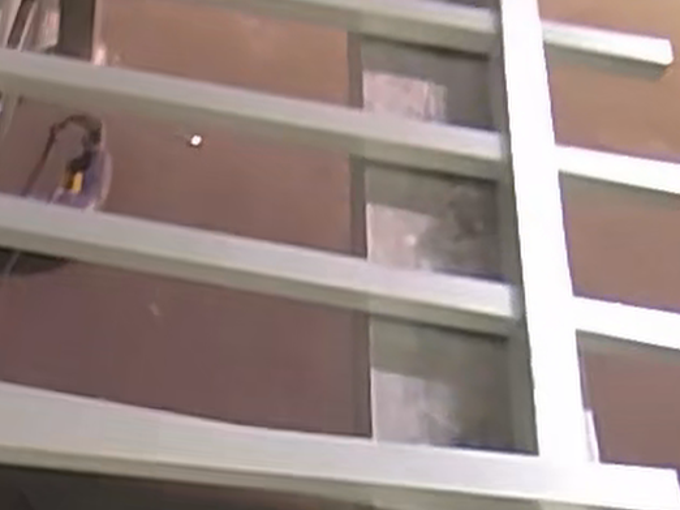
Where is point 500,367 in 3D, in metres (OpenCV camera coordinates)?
(0.110, 0.077, 0.780)

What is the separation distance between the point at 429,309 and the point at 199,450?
211 millimetres

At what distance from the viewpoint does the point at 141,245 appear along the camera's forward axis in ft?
2.316

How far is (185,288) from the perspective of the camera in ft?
4.477

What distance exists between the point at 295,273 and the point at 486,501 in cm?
18.9

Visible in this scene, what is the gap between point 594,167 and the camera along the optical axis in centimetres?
82.3

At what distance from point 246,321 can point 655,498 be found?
2.548ft

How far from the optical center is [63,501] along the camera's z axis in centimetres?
116.6

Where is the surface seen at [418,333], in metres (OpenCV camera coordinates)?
(0.053, 0.054, 0.766)

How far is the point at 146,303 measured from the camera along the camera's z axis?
1.388 meters

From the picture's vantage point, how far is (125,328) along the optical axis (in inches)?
55.34

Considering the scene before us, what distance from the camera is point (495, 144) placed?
82.5cm

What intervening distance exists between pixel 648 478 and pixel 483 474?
0.328ft

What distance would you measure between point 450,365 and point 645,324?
0.438 feet

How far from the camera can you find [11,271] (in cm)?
138.3

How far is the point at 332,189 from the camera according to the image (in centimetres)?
165.2

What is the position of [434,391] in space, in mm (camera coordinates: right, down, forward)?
(60, 89, 724)
